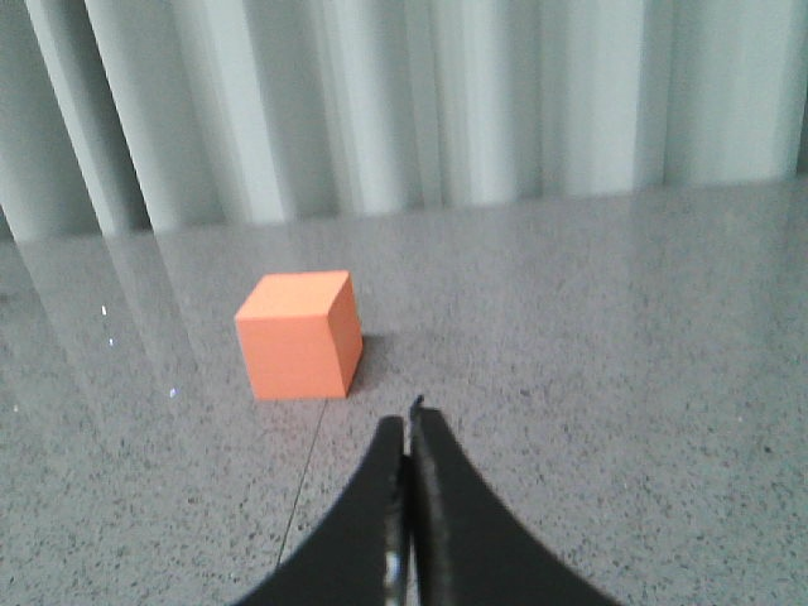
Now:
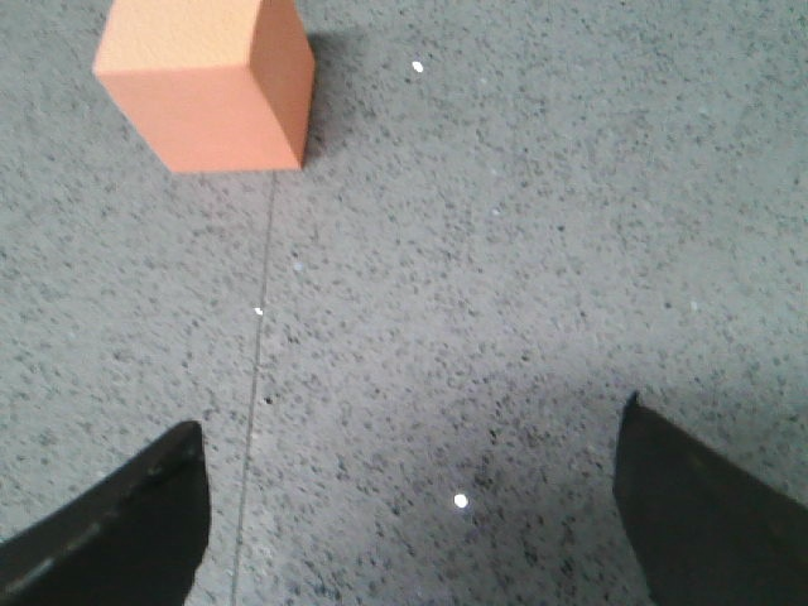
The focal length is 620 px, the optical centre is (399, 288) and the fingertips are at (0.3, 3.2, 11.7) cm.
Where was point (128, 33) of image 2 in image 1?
[258, 302]
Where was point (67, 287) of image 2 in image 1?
[164, 461]
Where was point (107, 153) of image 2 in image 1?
[213, 390]
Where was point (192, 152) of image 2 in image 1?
[276, 381]
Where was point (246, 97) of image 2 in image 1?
[322, 339]
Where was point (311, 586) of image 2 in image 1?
out of view
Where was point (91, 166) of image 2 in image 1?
[200, 397]
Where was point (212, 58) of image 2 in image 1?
[307, 312]
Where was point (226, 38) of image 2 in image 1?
[316, 305]
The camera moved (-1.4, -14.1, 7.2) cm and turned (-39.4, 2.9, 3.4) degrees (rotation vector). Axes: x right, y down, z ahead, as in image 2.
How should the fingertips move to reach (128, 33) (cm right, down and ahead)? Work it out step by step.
Same point in image 1: (258, 302)
Lens distortion: small
With the camera's turn undone = (258, 302) rotated by (39.4, -2.9, -3.4) degrees = (167, -188)
Shift in y = -188 - 33 = -221 px
Pixels from centre = -188 - 288 = -476 px
Depth = (focal length × move down - pixels from centre × move ahead) / shift = (620 × (-14.1) - (-476) × 7.2) / (-221) = (-8742 - (-3427.2)) / (-221) = -5314.8 / (-221) = 24.0 cm
Right of the camera = (x - centre x) × depth / focal length = (128 - 399) × 24.0 / 620 = -10.5 cm
Down from the camera = (y - centre y) × depth / focal length = (33 - 288) × 24.0 / 620 = -9.9 cm
From the fingertips = (right, down, depth) - fingertips = (-10.5, -9.9, 24.0) - (0.3, 3.2, 11.7) = (-10.8, -13.1, 12.3) cm
If I closed now, would that point be between the fingertips? no
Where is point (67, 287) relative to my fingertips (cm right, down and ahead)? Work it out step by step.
Same point in image 1: (164, 461)
Lens distortion: small
With the camera's turn undone = (164, 461) rotated by (39.4, -2.9, -3.4) degrees = (113, 30)
Shift in y = 30 - 287 = -257 px
Pixels from centre = 30 - 288 = -258 px
Depth = (focal length × move down - pixels from centre × move ahead) / shift = (620 × (-14.1) - (-258) × 7.2) / (-257) = (-8742 - (-1857.6)) / (-257) = -6884.4 / (-257) = 26.8 cm
Right of the camera ≈ -14.2 cm
Down from the camera ≈ -0.1 cm
From the fingertips = (right, down, depth) - fingertips = (-14.2, -0.1, 26.8) - (0.3, 3.2, 11.7) = (-14.5, -3.3, 15.1) cm
If I closed now, would that point be between the fingertips? no
